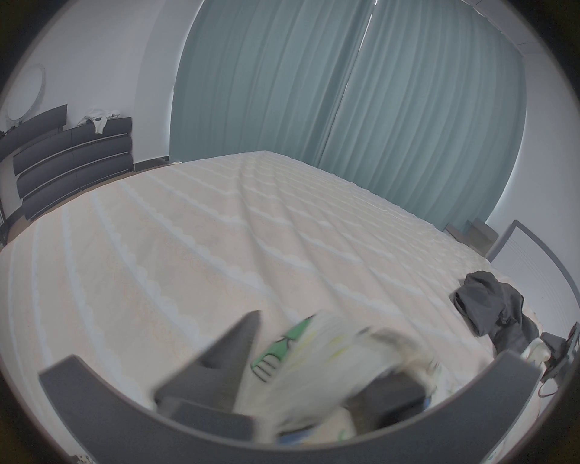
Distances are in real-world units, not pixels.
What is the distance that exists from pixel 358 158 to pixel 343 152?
12.3cm

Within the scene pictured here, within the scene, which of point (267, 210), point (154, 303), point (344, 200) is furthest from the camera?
point (344, 200)

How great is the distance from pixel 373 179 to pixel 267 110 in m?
0.97

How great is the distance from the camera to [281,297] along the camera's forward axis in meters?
0.16

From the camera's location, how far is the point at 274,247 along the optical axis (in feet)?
0.74

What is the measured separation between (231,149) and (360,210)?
1.27 metres

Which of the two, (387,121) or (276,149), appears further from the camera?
(276,149)

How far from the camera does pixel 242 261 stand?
186 millimetres

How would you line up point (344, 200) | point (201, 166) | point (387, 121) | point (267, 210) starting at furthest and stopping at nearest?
point (387, 121)
point (344, 200)
point (201, 166)
point (267, 210)

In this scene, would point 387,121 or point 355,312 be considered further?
point 387,121

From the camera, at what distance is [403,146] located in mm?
874

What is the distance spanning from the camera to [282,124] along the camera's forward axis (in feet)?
3.42

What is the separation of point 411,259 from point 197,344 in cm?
45.4

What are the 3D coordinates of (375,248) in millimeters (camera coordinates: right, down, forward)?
(191, 38, 322)

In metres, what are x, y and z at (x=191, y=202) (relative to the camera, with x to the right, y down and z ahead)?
(-0.186, -0.054, 0.265)

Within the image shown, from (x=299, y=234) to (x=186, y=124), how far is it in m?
1.83

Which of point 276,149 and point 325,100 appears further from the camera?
point 276,149

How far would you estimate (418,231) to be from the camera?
54.8 cm

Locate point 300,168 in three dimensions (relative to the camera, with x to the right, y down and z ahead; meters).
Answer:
(0.054, -0.322, 0.765)

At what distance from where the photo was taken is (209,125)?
1.20 m

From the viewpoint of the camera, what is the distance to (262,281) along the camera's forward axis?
0.553 ft

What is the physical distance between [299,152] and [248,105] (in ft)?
1.94

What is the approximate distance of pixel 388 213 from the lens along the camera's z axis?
2.004 feet
